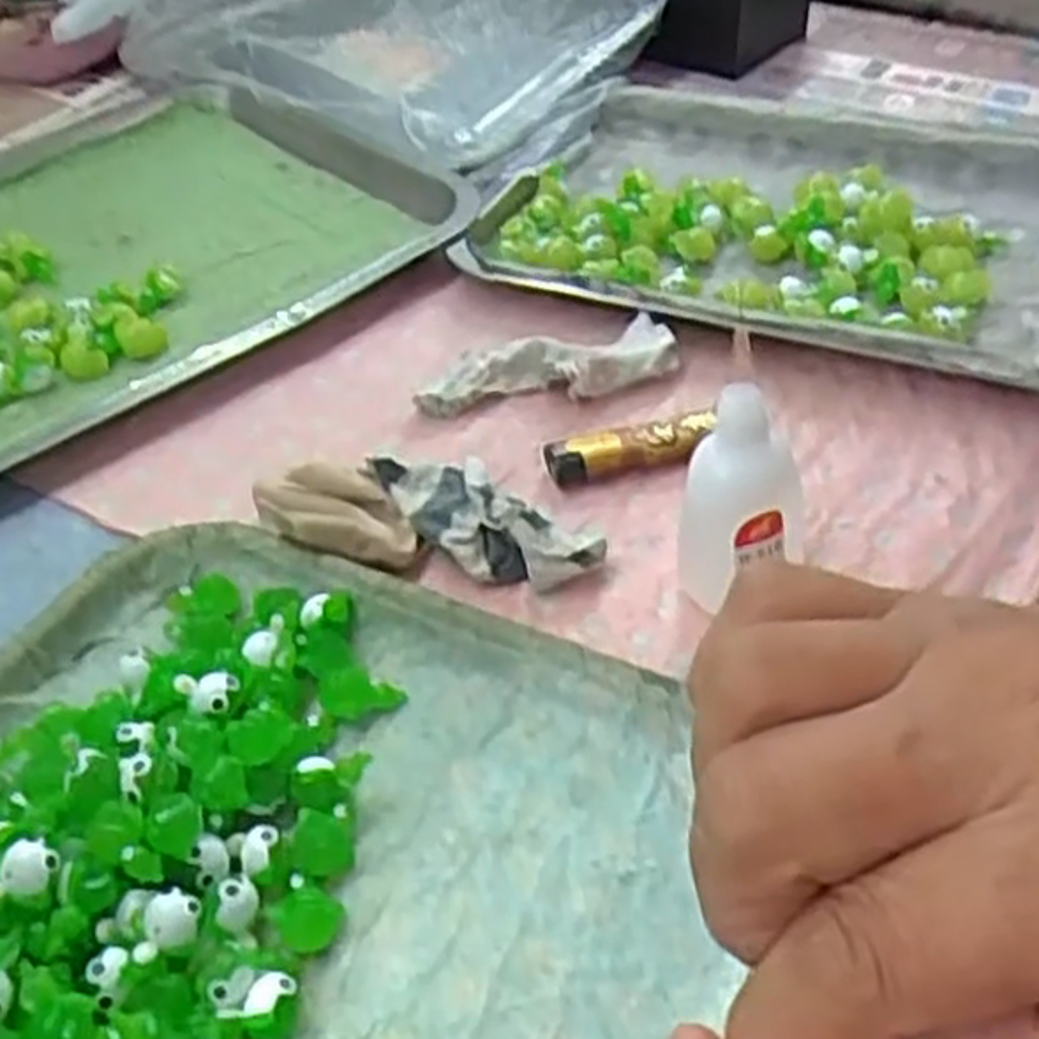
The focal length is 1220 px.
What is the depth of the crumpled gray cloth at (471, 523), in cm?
43.8
